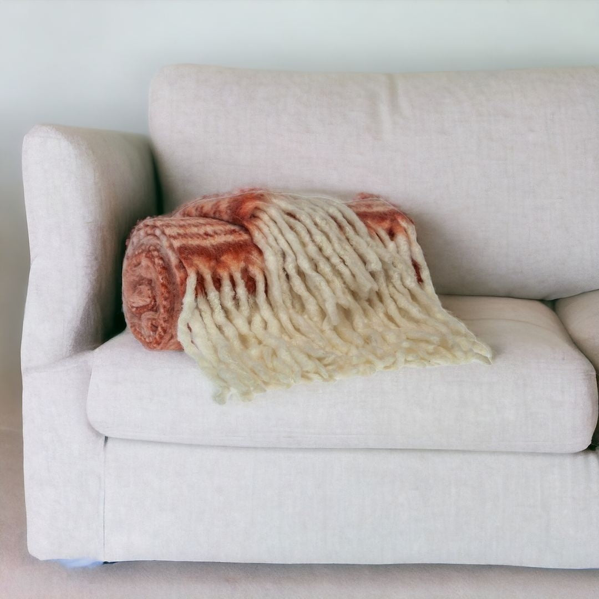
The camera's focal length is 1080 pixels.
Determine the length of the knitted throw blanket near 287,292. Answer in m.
0.55 meters
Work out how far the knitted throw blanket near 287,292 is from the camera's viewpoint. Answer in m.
1.60 meters
